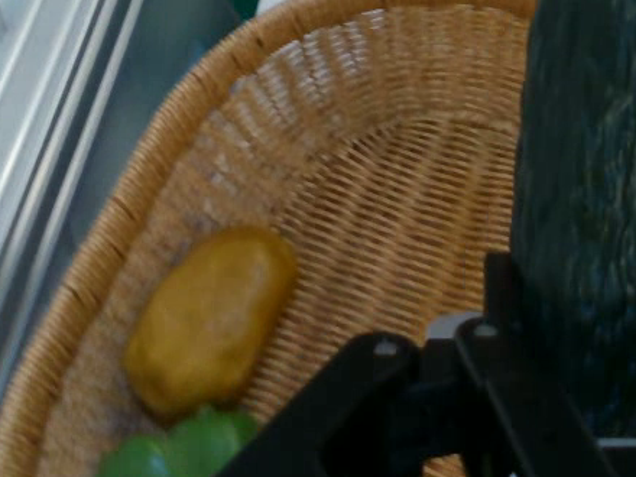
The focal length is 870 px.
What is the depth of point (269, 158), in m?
0.464
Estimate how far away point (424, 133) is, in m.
0.470
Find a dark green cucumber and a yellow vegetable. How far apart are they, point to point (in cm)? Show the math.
Dark green cucumber: pixel (610, 41), depth: about 15.2 cm
Yellow vegetable: pixel (205, 324), depth: about 37.9 cm
Difference across the image: about 15.7 cm
Depth difference = 37.9 - 15.2 = 22.7 cm
Total distance = sqrt(difference across the image^2 + depth difference^2) = sqrt(15.7^2 + 22.7^2) = 27.6 cm
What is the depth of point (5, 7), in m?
0.612
